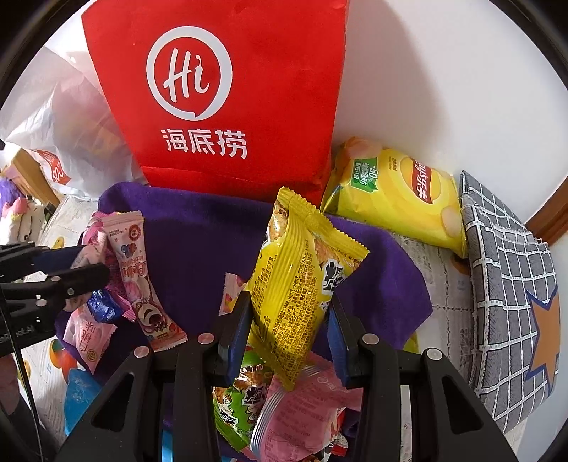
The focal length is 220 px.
For my depth test, please say which of pixel column 186, row 92 and pixel column 334, row 179 is the farther object.

Pixel column 334, row 179

Camera distance of pixel column 397, row 74?

16.1cm

Pixel column 291, row 148 from pixel column 228, row 330, distance?

13.1cm

Need the farther of pixel column 144, row 227 and pixel column 291, row 148 from the camera.

Pixel column 144, row 227

Do you think pixel column 260, row 182 or pixel column 228, row 330 is closer to the camera?

Pixel column 228, row 330

